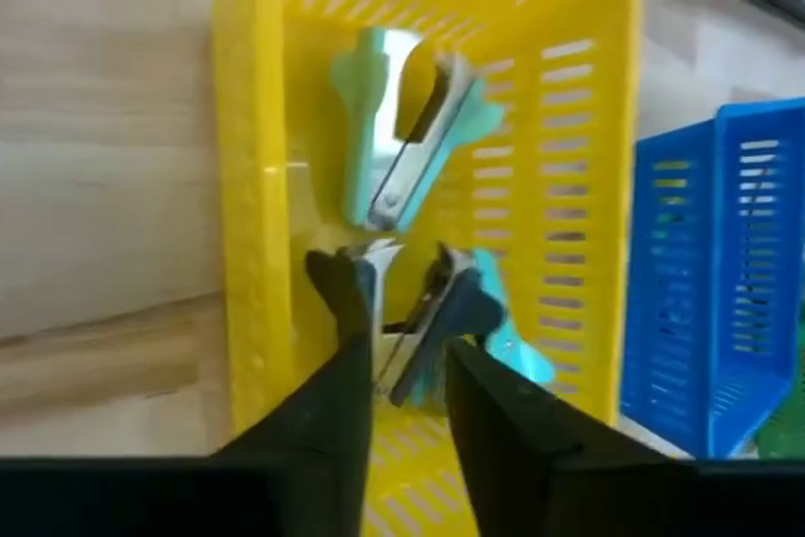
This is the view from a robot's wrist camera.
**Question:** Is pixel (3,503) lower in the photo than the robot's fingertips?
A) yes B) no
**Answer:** A

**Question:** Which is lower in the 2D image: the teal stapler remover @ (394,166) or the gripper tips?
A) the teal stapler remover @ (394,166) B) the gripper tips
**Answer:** B

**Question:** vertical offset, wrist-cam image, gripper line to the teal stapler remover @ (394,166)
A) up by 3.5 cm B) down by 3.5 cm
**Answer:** A

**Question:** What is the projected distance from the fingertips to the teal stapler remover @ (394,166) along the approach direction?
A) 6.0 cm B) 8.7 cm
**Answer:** A

